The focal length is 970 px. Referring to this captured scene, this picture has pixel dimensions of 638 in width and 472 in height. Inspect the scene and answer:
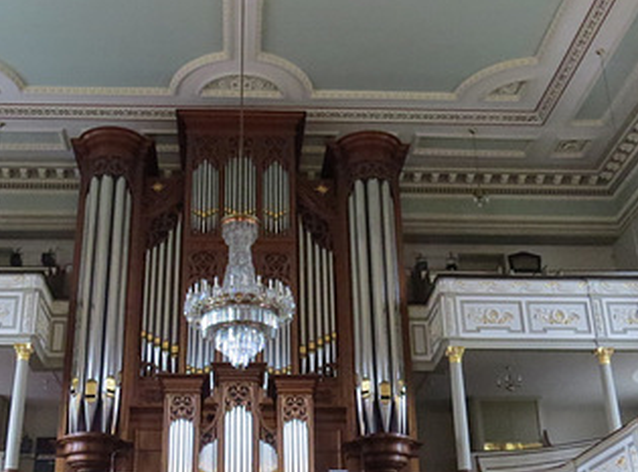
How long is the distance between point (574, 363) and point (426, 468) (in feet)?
10.5

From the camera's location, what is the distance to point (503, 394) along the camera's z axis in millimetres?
17795

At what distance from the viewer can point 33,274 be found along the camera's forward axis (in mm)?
14913

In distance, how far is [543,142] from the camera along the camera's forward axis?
17.8 m

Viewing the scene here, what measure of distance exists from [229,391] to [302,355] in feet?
6.51

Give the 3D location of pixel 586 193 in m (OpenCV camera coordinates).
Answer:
(5.07, -0.81, 18.77)

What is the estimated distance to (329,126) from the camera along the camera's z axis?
57.1ft

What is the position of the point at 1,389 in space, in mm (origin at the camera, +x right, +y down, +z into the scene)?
(-5670, 2745, 17032)

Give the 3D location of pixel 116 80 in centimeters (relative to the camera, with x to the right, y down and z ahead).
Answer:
(-332, -255, 1576)

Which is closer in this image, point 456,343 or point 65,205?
point 456,343

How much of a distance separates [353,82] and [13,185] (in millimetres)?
6749

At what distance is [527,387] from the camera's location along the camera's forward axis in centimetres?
1749

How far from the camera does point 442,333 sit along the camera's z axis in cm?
1504

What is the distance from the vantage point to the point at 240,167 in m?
16.3

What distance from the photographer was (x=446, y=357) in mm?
15147

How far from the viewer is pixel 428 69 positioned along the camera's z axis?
15.8 metres

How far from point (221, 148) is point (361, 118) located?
252cm

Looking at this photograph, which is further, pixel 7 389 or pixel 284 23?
pixel 7 389

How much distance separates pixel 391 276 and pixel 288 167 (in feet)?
8.66

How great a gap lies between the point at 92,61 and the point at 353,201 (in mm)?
4870
